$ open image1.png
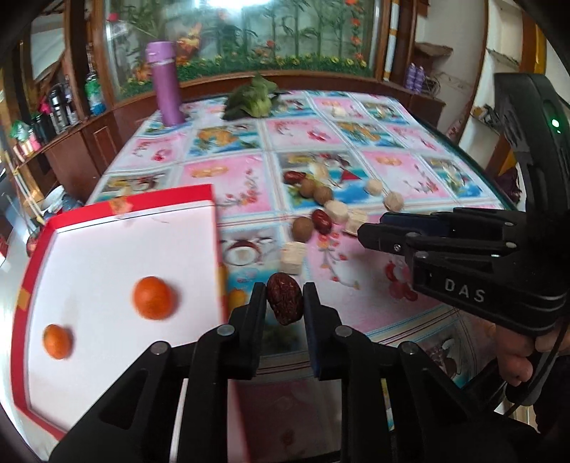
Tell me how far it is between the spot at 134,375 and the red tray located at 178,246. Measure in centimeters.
16.7 cm

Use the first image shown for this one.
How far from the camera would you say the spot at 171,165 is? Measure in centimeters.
31.0 cm

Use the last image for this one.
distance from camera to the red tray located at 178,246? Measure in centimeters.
20.1 cm

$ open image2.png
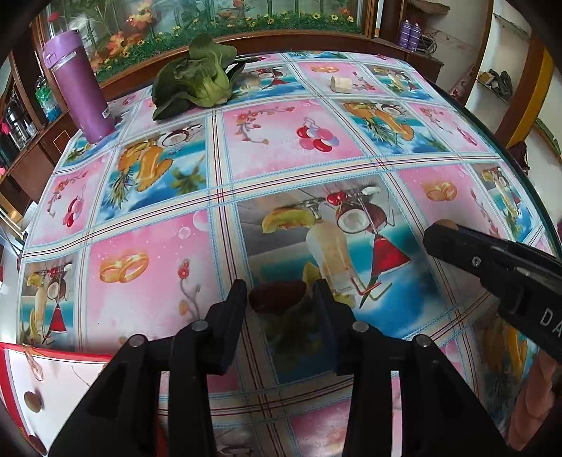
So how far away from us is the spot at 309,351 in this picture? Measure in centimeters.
10.9 cm

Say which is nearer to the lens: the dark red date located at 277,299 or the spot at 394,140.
the dark red date located at 277,299

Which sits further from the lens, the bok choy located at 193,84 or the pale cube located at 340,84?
the pale cube

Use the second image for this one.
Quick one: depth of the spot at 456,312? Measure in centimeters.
11.1 cm

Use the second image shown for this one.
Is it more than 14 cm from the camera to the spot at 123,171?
yes

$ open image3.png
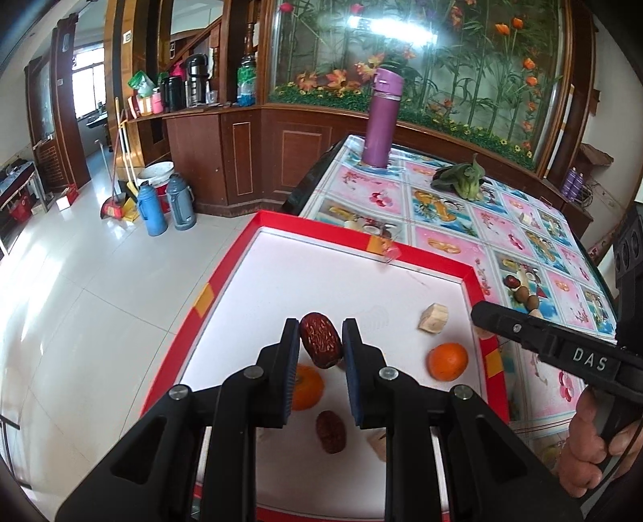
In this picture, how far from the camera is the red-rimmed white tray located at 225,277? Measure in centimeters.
20.9 cm

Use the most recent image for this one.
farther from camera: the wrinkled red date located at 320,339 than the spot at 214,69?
no

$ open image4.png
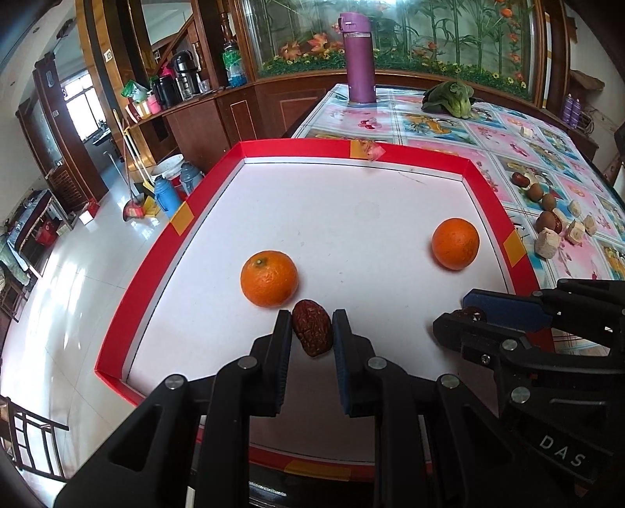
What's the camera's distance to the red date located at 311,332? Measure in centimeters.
11.3 cm

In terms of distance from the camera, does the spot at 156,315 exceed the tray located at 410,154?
no

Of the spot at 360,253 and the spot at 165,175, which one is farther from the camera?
the spot at 165,175

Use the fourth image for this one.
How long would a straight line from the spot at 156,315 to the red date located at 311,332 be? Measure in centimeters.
11.4 cm

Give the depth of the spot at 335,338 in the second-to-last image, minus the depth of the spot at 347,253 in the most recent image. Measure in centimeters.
-4.8 cm

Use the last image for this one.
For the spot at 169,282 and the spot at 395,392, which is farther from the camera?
the spot at 169,282

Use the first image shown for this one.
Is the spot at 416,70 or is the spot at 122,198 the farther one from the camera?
the spot at 416,70

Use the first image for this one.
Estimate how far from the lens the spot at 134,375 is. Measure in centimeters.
4.8 cm

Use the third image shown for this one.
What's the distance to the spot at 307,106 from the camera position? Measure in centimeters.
114.8 cm

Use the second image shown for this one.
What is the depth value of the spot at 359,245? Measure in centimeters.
14.1 cm

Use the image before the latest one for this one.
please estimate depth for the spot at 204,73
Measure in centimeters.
113.9 cm

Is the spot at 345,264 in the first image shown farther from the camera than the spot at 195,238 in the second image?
yes

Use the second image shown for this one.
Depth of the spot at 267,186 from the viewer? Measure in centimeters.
16.8 cm

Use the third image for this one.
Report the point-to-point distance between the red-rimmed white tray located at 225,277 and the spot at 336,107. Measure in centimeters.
130.1 cm

